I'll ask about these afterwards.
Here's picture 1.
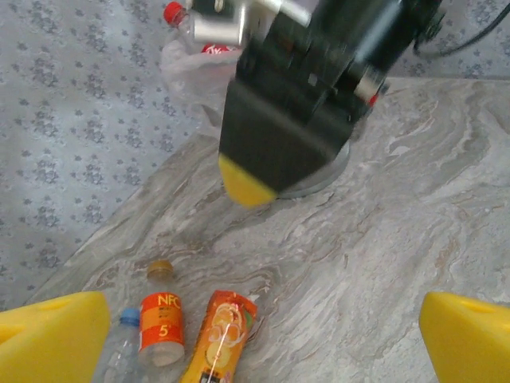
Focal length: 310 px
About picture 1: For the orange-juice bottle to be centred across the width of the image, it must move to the right.
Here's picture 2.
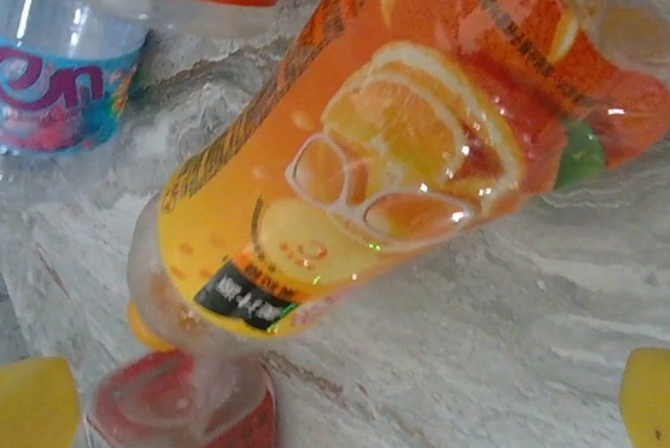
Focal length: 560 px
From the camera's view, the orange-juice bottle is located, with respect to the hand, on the right.
